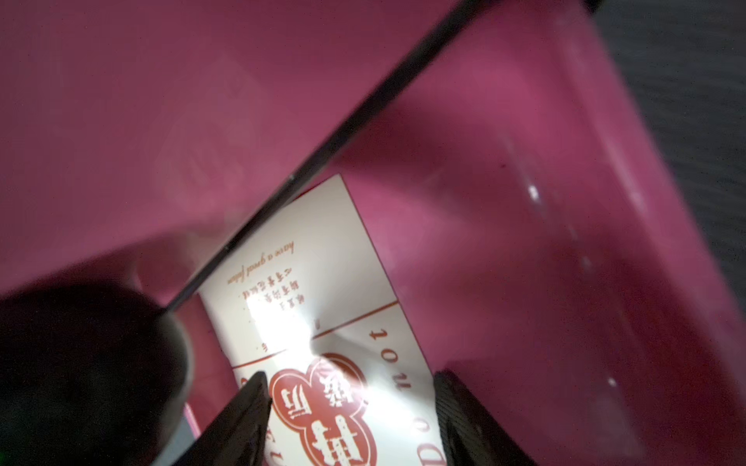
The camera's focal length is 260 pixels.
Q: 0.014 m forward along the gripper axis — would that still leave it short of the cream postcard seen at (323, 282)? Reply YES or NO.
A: YES
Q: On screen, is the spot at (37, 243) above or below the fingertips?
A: Above
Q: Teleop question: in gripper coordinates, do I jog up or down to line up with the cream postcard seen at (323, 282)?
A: Up
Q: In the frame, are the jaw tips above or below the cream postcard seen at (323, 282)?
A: Below
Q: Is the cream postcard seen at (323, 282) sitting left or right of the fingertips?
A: Left
